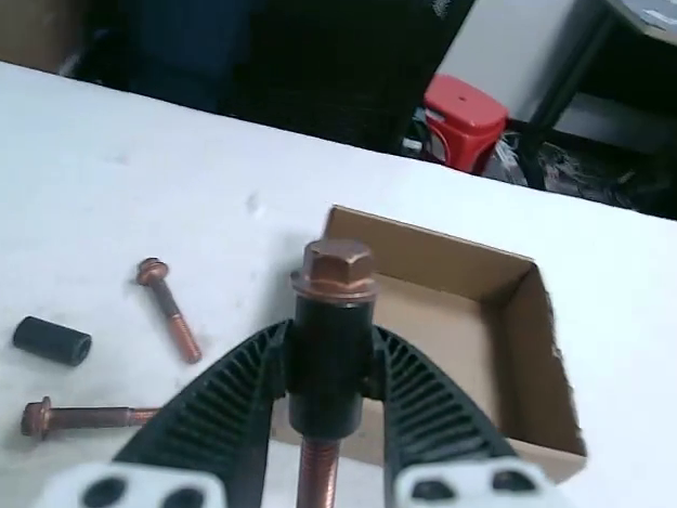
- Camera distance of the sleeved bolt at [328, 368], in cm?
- 11.7 centimeters
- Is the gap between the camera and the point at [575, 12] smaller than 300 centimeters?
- yes
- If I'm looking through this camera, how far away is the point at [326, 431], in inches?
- 4.8 inches
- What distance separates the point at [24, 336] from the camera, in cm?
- 24.6 centimeters
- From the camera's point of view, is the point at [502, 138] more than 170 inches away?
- no
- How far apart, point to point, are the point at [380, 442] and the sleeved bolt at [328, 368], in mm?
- 139 millimeters
